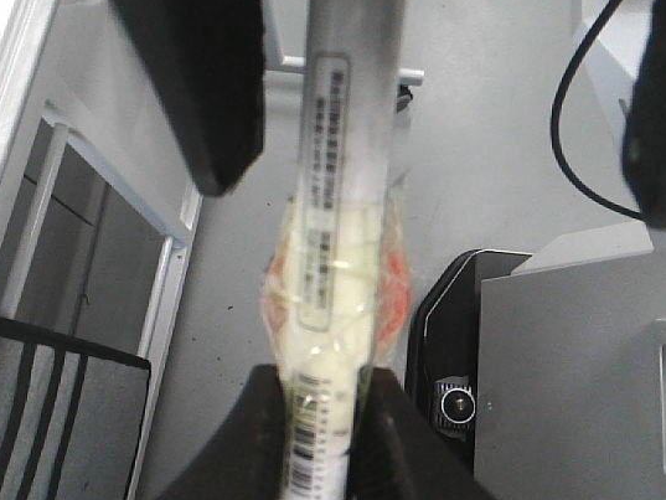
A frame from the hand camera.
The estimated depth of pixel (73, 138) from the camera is 43.5 cm.
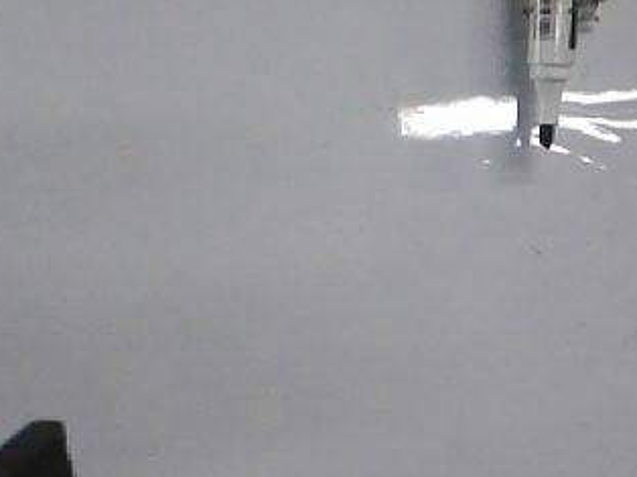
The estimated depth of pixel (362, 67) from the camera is 32.4 cm.
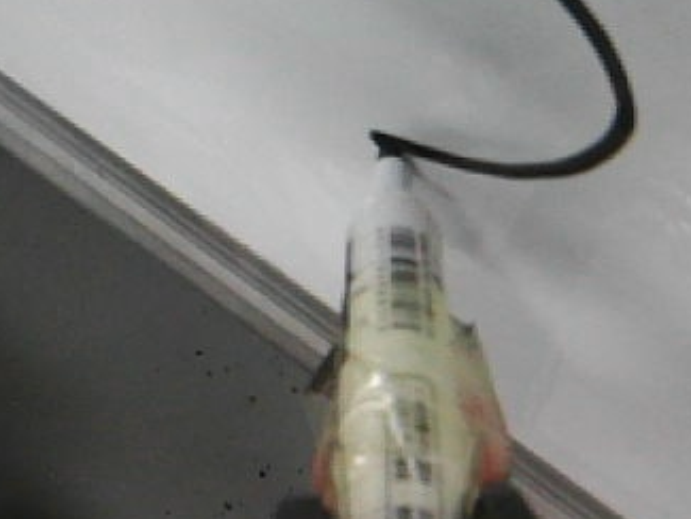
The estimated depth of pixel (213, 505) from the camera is 108.8 cm.
